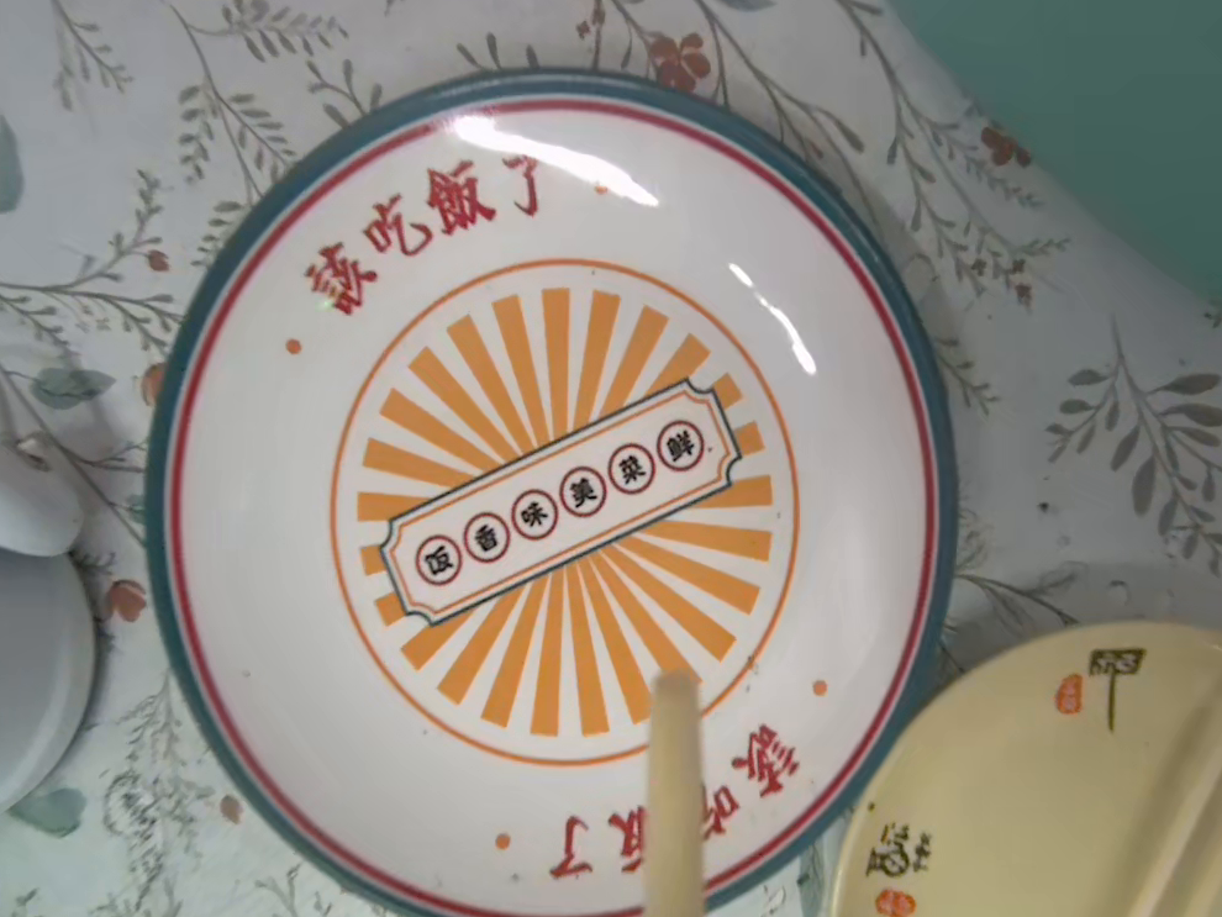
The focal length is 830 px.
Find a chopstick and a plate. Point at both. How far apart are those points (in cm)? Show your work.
Chopstick: at (1169, 890), depth ≈ 21.1 cm
Plate: at (552, 442), depth ≈ 22.1 cm
Gap across the image ≈ 19.2 cm
Depth gap = 22.1 − 21.1 = 1.0 cm
Distance = √(gap across the image² + depth gap²) = √(19.2² + 1.0²) = 19.2 cm
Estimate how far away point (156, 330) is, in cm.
23.2
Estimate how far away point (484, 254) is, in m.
0.221
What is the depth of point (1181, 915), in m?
0.207
